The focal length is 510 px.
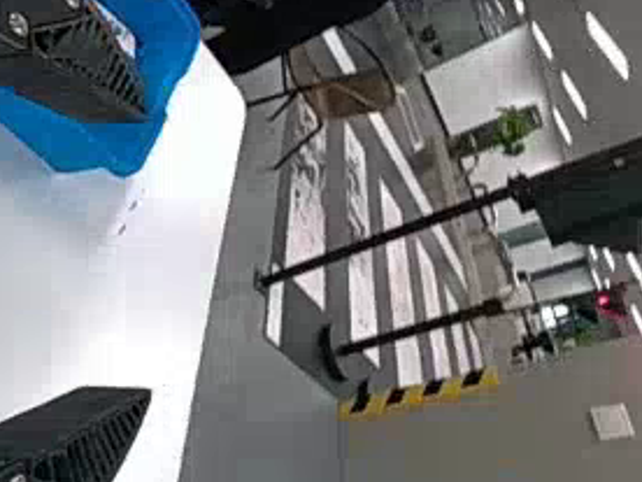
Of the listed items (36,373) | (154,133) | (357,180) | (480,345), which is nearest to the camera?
(36,373)

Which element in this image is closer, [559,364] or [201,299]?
[201,299]

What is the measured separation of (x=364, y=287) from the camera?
345.7cm

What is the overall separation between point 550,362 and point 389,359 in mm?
1461

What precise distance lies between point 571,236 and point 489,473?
0.993 meters

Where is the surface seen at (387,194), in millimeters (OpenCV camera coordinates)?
(654, -457, 4990)

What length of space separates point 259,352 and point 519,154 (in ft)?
24.771

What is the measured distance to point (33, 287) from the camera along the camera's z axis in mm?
403

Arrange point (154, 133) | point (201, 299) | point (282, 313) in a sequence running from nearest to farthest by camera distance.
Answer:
point (154, 133) < point (201, 299) < point (282, 313)

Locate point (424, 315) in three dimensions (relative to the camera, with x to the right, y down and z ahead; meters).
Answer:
(0.965, 0.697, 4.687)

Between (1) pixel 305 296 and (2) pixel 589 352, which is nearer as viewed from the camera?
(2) pixel 589 352

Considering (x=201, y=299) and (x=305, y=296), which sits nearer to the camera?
(x=201, y=299)

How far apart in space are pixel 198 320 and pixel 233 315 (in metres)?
1.473

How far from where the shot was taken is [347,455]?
2342 mm

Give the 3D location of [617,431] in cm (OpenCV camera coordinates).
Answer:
(110.9, 71.5, 184.2)

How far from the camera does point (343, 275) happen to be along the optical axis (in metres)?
3.184

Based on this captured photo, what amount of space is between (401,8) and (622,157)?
7684mm

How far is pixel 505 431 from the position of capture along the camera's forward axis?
80.51 inches

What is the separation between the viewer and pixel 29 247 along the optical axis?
0.411 metres

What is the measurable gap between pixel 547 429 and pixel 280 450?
1065mm

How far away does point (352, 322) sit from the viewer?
3.073m

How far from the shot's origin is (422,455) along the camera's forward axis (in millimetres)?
2164

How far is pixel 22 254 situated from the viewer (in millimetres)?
404
